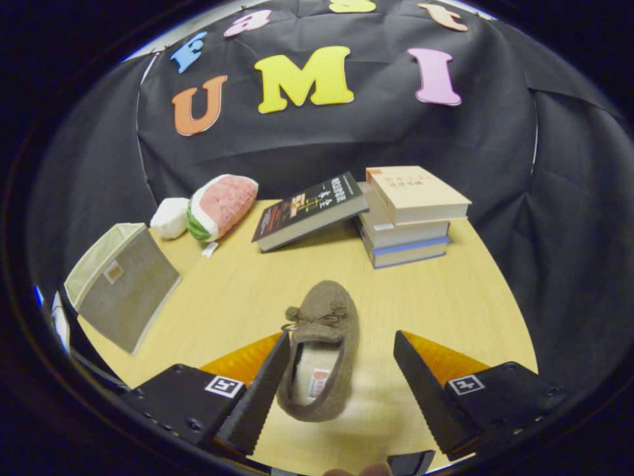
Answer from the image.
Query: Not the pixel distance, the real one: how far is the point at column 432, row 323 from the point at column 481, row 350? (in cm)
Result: About 9.4cm apart.
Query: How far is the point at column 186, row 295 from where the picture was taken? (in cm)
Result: About 39.0cm.
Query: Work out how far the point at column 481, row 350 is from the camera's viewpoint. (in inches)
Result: 7.1in, roughly.
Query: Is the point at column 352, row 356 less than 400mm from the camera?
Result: yes
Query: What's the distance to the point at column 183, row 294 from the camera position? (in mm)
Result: That's 393mm.
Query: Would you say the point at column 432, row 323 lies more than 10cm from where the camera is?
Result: yes
